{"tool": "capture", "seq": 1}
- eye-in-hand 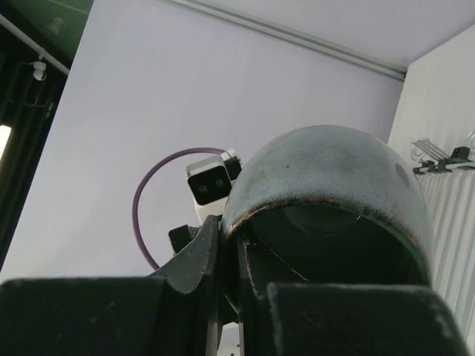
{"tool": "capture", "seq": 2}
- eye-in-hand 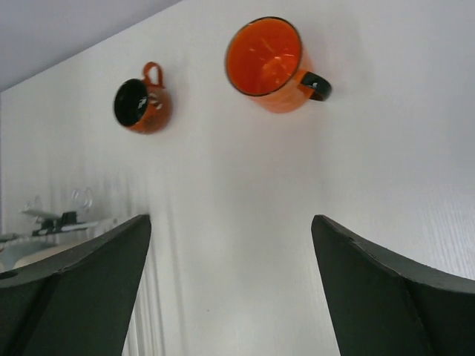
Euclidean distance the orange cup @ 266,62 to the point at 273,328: 13.6 in
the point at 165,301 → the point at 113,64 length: 16.8 in
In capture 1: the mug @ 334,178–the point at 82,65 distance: 36.2 in
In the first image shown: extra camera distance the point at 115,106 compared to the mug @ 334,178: 28.3 in
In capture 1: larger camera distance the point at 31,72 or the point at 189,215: the point at 31,72
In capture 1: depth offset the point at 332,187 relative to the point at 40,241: -27.7 in
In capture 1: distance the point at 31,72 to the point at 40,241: 76.8 in
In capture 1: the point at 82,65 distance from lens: 32.3 in
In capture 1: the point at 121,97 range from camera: 32.5 in
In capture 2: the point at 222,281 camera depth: 16.1 in
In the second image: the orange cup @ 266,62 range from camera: 14.8 in
